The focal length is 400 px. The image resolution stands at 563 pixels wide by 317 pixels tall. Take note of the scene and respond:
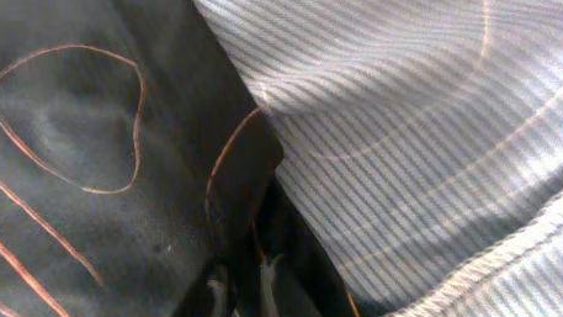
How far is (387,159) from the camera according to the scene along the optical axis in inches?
3.68

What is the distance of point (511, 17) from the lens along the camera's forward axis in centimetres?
8.7

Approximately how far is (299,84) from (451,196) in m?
0.042

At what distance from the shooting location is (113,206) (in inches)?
4.19

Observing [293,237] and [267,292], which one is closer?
[267,292]

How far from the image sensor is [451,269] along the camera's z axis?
0.307ft

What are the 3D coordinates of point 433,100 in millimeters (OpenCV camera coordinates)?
(33, -13, 90)

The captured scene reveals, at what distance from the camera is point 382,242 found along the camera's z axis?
0.096 m

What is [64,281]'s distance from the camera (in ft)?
0.361

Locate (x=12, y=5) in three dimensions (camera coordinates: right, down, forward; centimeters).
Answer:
(-7.8, -4.5, 10.7)

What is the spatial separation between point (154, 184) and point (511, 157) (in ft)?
0.274

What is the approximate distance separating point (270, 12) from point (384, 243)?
2.36 inches

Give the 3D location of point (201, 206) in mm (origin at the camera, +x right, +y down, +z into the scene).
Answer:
(-21, 12, 102)

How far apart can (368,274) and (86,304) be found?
77 mm

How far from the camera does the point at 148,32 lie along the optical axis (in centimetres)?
10.1

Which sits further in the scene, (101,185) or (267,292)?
(101,185)

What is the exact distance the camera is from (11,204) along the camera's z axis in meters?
0.111

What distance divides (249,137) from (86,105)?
0.152 feet

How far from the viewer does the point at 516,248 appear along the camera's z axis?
91 millimetres

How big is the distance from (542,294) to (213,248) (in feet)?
0.239
